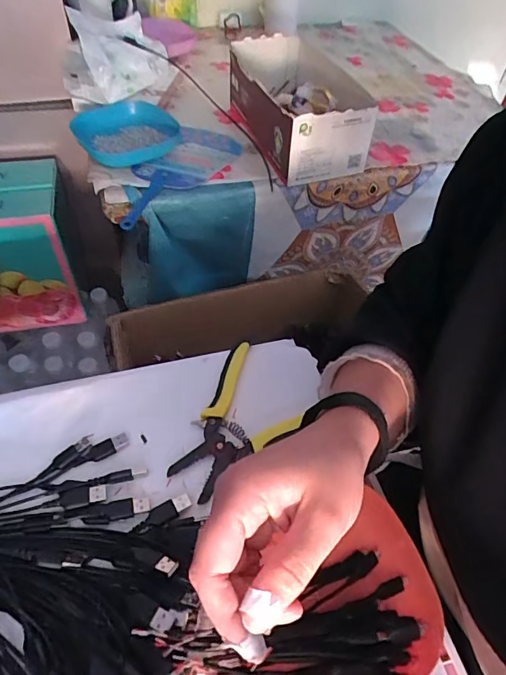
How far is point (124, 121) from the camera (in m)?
0.636
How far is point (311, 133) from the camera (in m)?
0.623
